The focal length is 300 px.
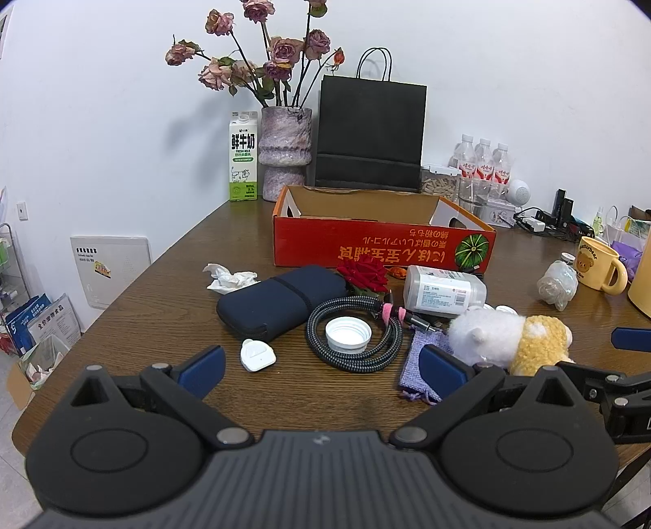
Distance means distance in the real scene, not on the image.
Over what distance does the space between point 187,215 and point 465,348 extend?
887mm

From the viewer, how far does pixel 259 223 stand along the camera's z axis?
589 mm

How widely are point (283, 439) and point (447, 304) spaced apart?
27.0cm

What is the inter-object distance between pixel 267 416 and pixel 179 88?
2.993 feet

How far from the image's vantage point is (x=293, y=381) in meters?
0.234

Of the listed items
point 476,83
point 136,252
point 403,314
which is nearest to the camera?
point 403,314

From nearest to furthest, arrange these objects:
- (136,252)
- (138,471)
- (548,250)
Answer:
(138,471) < (548,250) < (136,252)

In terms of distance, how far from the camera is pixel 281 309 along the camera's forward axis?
11.03 inches

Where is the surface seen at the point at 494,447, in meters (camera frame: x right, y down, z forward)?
(0.036, 0.037, 0.048)

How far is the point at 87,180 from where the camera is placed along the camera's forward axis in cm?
82.7

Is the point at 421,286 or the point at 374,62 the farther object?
the point at 374,62

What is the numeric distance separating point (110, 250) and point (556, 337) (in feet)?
4.085

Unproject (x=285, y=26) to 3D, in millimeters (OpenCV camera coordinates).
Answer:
(-103, -673, 625)

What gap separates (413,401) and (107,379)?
0.211 meters

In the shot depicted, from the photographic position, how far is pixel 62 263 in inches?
38.62

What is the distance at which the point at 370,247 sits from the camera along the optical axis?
0.406 metres

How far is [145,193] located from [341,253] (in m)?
0.789

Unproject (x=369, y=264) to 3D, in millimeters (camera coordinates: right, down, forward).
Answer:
(51, -9, 334)

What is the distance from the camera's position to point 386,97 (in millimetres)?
625

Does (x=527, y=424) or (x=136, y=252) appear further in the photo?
(x=136, y=252)

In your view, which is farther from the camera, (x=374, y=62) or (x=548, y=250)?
(x=374, y=62)

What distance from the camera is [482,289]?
11.14 inches

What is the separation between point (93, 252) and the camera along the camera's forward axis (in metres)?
0.944
